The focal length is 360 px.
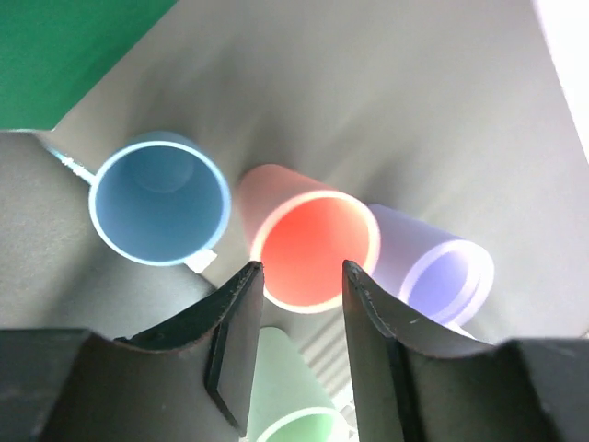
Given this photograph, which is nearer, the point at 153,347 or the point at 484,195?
the point at 153,347

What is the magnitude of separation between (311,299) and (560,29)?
0.389 meters

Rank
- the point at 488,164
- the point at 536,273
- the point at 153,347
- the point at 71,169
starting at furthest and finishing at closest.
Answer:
the point at 536,273 → the point at 488,164 → the point at 71,169 → the point at 153,347

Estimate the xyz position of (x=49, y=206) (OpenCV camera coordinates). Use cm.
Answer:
(-19.8, -1.2, 28.2)

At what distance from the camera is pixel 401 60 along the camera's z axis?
342mm

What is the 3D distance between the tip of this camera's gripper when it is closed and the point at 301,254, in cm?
15.0

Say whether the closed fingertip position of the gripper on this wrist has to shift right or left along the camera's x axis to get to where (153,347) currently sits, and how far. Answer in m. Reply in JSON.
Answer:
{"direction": "left", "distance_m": 0.027}

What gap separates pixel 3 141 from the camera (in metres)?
0.255

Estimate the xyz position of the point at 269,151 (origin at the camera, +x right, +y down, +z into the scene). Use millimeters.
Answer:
(-28, -65, 332)

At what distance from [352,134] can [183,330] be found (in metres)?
0.307

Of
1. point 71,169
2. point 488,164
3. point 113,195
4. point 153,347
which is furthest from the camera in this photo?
point 488,164

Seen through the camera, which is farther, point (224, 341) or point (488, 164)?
point (488, 164)

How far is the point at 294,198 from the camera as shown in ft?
0.707

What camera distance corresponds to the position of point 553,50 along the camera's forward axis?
1.302 feet

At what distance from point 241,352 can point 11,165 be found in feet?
0.874

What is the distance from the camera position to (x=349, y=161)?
364mm

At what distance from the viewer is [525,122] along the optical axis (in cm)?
42.3

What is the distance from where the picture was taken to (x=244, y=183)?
320mm

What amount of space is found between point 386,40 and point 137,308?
34.2 centimetres

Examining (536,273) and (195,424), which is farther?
(536,273)

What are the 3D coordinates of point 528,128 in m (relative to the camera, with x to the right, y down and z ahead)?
(0.277, -0.112, 0.429)

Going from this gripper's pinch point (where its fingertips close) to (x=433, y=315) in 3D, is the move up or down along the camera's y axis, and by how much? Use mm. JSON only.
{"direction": "down", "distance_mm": 64}

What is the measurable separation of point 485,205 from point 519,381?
1.560ft

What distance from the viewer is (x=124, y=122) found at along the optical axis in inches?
11.14

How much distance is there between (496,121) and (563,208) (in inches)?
8.10

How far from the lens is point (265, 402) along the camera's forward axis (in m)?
0.306

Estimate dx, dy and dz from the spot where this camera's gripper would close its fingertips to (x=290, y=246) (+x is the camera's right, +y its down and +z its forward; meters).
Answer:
(-0.009, 0.002, 0.164)
